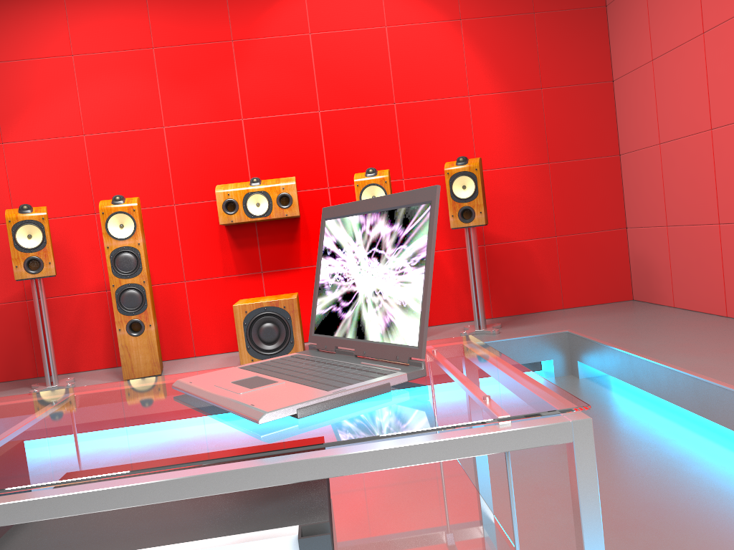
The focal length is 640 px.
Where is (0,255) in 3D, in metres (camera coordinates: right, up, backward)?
(-2.32, 0.12, -4.02)

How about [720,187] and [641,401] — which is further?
[720,187]

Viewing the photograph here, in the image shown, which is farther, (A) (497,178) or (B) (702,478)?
(A) (497,178)

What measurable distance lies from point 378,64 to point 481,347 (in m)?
3.39

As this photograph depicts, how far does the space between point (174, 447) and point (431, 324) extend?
360 centimetres

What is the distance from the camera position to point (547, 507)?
1.99 meters

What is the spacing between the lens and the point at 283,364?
109 centimetres

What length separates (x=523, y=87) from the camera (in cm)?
425

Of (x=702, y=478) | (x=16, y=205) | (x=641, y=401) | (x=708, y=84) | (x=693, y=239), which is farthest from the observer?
(x=16, y=205)

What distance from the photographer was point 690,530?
5.76 feet

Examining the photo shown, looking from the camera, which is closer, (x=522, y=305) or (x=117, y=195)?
(x=117, y=195)

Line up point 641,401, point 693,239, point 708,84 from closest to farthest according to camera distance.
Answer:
point 641,401 → point 708,84 → point 693,239

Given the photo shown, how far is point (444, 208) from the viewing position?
4.25 metres

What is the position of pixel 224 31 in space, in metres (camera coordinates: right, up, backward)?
(-0.91, 1.56, -4.07)

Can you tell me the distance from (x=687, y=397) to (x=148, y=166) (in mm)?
3312

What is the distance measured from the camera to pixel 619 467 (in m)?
2.23

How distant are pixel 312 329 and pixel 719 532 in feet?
4.35

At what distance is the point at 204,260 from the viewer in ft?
13.6

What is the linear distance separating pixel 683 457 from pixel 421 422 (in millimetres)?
1910

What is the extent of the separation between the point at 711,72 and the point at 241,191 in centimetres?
268

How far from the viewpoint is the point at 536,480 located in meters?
2.20

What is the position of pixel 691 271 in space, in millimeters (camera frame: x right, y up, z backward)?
(1875, 23, -3674)

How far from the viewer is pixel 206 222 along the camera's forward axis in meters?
4.12
